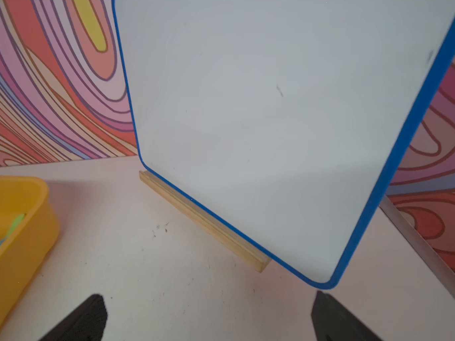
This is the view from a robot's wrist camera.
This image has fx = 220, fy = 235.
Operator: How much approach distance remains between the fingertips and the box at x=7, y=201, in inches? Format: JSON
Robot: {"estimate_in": 8.1}
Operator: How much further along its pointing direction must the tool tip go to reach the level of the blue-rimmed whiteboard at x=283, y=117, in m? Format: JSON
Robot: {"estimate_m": 0.097}
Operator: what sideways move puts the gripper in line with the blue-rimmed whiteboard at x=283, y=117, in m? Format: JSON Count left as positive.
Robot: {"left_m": -0.049}
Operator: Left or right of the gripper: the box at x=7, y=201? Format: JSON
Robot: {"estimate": "left"}
